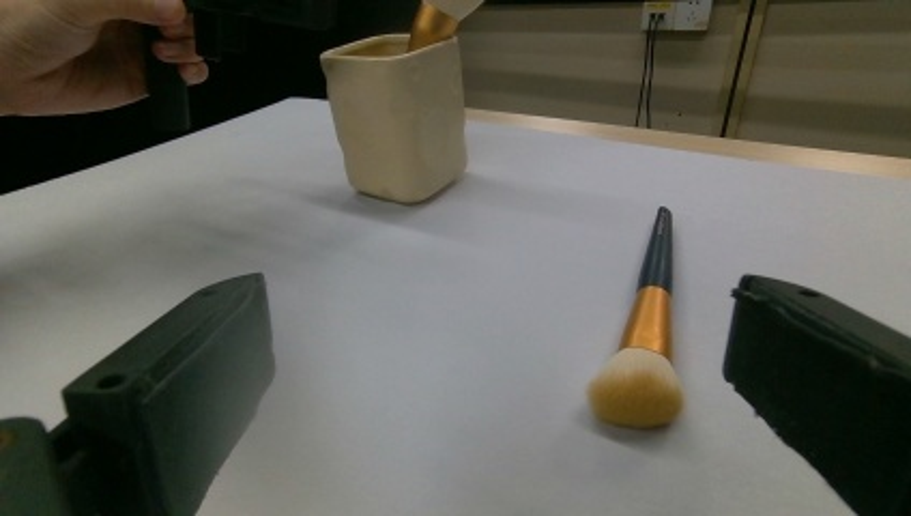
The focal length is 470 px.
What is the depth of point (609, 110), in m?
1.459
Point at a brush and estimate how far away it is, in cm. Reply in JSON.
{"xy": [634, 388], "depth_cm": 17.4}
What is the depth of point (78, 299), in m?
0.292
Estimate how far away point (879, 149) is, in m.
1.155
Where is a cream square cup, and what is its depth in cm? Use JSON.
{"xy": [396, 97], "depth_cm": 30.8}
